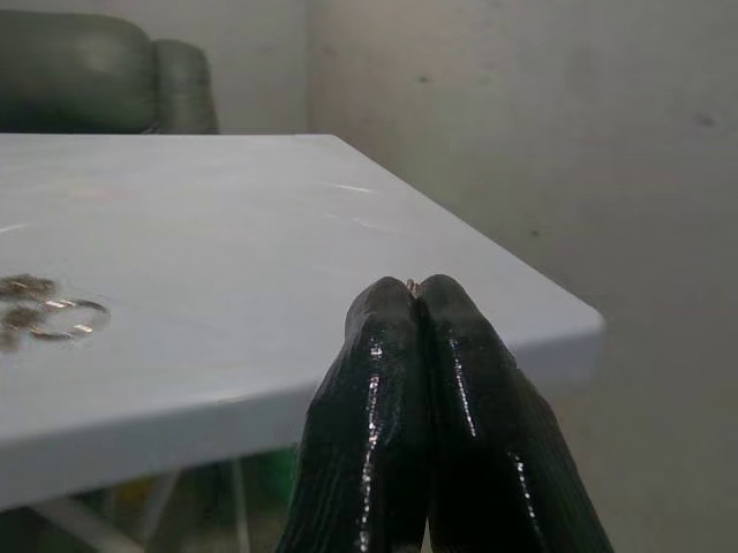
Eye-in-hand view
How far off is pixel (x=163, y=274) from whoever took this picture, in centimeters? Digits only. 36.2
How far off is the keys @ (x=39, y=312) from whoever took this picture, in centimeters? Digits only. 30.4
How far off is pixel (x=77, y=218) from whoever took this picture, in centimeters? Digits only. 46.5
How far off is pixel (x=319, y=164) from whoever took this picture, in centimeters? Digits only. 78.9
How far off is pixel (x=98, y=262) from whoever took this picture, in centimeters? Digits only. 37.6
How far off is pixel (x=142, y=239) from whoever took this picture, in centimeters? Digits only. 42.5
